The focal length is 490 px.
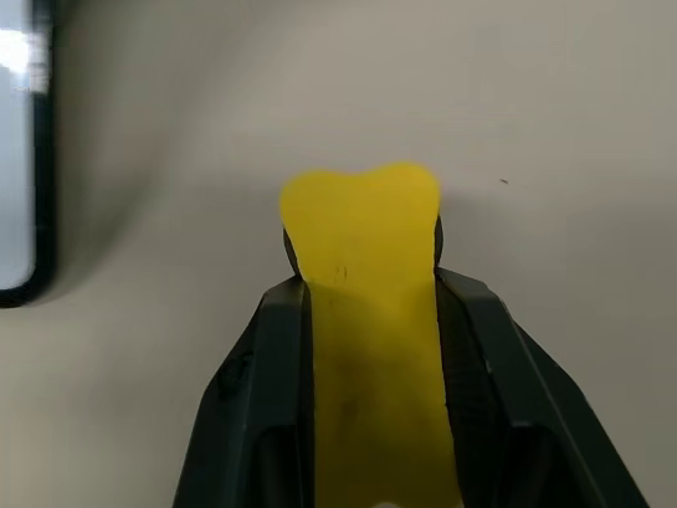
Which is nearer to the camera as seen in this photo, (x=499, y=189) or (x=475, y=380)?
(x=475, y=380)

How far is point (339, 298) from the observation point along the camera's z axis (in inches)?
3.60

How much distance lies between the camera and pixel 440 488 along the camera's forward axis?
0.276 ft

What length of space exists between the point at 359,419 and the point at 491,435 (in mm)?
26

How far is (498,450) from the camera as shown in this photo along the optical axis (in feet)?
0.214

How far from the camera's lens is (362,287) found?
0.093 meters

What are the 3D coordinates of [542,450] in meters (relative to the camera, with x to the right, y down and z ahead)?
(0.026, 0.025, 0.063)

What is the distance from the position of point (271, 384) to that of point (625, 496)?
4.4cm

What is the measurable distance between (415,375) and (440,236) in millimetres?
31

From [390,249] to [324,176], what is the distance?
0.020 metres

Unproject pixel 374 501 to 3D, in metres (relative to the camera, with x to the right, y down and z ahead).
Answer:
(0.006, 0.043, 0.085)

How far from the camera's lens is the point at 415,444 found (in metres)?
0.085

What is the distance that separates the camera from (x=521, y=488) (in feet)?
0.215

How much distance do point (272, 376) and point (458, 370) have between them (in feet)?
0.101

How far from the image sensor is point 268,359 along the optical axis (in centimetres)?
6.9

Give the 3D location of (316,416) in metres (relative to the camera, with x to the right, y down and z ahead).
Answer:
(-0.004, 0.029, 0.086)

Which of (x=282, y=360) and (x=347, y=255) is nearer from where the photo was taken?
(x=282, y=360)

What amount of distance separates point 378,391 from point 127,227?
0.065 meters

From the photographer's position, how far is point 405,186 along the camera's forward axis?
0.102m

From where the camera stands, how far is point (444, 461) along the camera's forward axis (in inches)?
3.31
